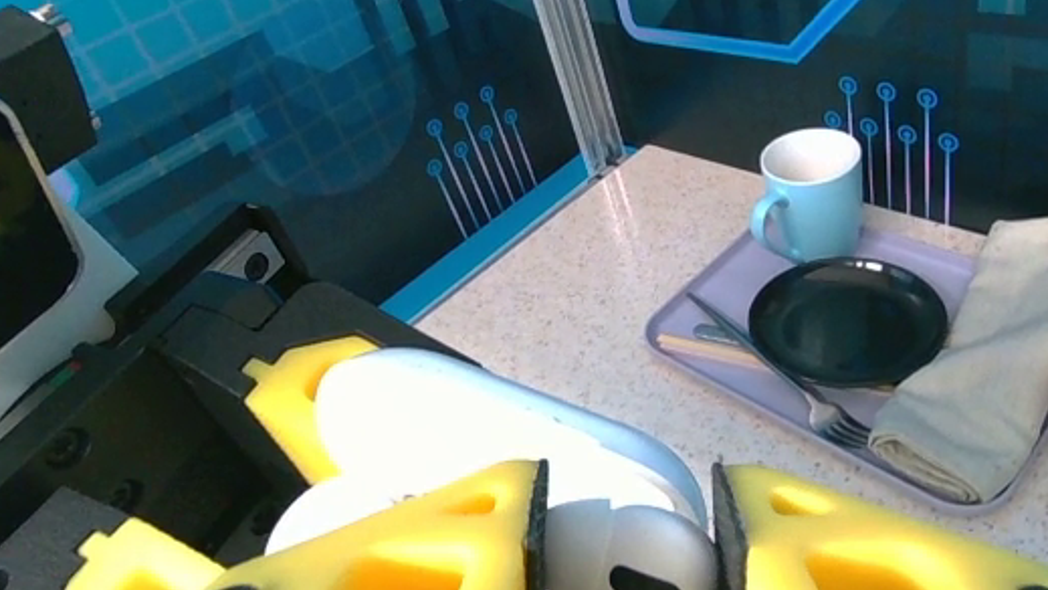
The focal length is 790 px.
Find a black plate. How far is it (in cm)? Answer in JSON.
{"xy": [847, 320], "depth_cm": 62.5}
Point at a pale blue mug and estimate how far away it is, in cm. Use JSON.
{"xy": [806, 192], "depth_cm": 63.6}
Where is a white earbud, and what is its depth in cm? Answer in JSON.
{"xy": [631, 584], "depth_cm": 8.2}
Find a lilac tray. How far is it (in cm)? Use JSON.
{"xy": [685, 326], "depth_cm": 67.6}
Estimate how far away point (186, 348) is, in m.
0.13
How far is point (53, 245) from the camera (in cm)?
11.5
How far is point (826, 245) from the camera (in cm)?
67.3
